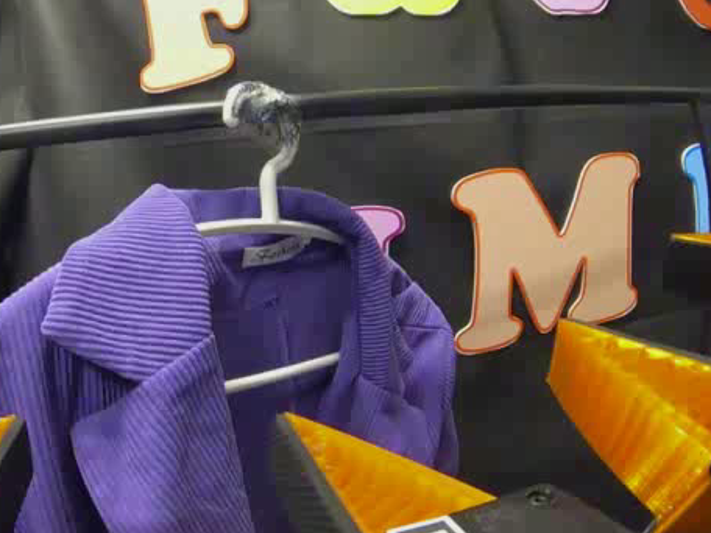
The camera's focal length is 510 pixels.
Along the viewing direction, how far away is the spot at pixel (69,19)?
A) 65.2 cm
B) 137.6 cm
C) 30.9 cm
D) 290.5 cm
A) 65.2 cm

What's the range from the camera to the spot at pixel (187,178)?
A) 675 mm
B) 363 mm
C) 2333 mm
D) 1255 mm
A) 675 mm

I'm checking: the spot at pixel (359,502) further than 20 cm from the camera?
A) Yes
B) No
B) No

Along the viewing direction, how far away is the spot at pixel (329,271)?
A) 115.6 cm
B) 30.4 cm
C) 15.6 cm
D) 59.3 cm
B) 30.4 cm

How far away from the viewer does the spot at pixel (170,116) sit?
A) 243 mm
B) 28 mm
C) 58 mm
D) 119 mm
A) 243 mm

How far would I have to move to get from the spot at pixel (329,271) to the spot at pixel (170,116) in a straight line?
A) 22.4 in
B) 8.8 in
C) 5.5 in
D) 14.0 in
C) 5.5 in

